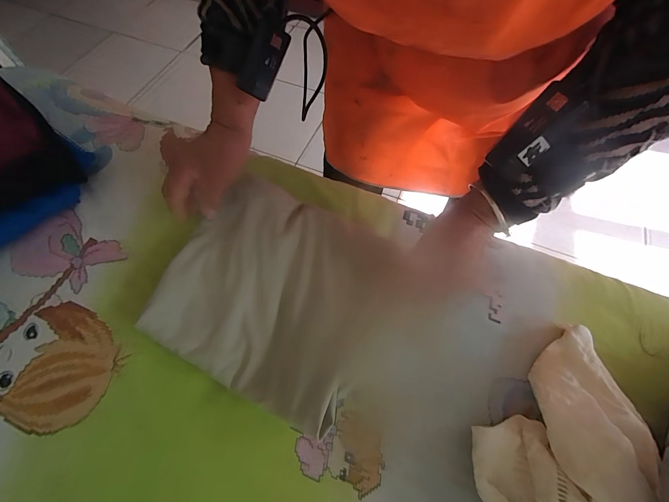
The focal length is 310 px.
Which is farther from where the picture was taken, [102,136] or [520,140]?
[102,136]

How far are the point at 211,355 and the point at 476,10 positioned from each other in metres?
0.370

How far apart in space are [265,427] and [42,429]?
0.236 m

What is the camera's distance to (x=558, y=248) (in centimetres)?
105.9

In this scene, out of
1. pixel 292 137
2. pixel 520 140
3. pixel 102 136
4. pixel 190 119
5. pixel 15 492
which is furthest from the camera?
pixel 190 119

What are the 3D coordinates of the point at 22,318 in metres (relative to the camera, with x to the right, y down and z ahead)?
(-0.382, 0.082, 0.381)

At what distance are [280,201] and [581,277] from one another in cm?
43.0

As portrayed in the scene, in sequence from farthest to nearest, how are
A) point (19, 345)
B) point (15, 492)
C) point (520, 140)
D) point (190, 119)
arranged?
1. point (190, 119)
2. point (19, 345)
3. point (15, 492)
4. point (520, 140)

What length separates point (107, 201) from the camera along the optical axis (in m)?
0.459

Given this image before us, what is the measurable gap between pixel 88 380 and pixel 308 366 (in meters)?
0.261

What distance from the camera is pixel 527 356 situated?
0.382 m

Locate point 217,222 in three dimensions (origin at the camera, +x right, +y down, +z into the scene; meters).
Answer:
(-0.154, -0.038, 0.410)

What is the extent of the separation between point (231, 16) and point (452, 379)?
1.534ft

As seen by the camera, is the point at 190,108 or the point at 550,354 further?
the point at 190,108

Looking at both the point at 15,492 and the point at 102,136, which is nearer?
the point at 15,492

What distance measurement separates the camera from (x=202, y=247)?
0.396 m

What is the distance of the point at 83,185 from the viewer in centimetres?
45.4

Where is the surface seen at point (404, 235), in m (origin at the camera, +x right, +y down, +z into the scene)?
(0.101, -0.023, 0.449)

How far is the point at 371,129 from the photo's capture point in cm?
51.7

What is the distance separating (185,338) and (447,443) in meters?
0.318

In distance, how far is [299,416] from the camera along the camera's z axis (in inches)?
11.63

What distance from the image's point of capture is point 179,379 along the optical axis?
0.364 m

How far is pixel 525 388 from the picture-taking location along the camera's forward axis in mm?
366
